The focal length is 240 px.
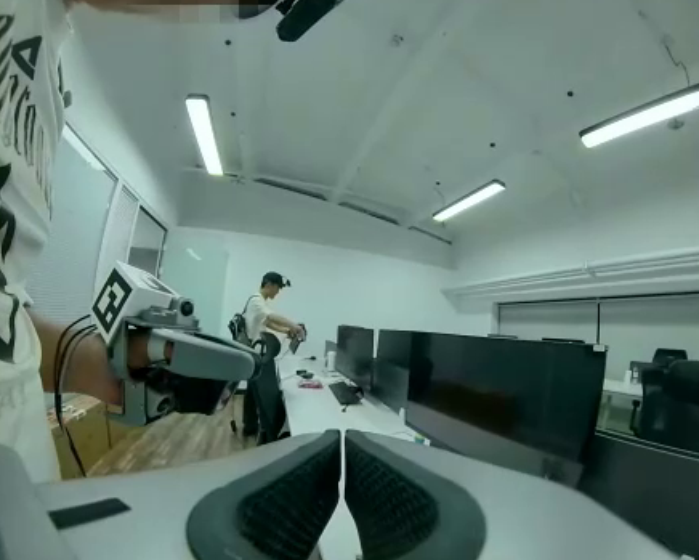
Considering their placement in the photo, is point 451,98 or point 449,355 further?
point 451,98

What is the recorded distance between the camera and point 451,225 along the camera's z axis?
185.31 inches

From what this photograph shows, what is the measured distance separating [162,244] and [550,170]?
538.9 centimetres

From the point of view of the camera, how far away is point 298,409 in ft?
3.75

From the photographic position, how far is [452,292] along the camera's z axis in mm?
4605

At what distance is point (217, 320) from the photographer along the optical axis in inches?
126.83

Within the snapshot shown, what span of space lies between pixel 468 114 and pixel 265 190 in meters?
3.12

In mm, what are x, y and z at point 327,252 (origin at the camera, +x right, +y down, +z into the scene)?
(-357, -457, 4019)

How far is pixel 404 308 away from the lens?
433.8cm

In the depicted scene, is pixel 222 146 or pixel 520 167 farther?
pixel 222 146

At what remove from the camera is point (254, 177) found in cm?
361.1

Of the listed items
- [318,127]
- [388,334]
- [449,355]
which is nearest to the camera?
[449,355]

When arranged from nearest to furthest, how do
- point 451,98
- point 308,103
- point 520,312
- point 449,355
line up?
point 449,355, point 451,98, point 308,103, point 520,312

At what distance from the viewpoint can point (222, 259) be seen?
3405mm

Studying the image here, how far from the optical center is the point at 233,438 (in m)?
1.92

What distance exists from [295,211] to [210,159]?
5.790 feet

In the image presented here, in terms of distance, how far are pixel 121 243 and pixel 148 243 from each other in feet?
2.29

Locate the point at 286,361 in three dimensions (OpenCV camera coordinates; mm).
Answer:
(-682, 872, 2442)

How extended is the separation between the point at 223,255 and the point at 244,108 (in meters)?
2.04

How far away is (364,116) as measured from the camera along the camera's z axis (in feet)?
8.48

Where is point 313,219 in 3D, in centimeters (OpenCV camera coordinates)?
(-60.5, -104.1, 406.5)

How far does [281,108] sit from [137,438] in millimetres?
3809

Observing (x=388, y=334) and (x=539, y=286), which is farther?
(x=539, y=286)
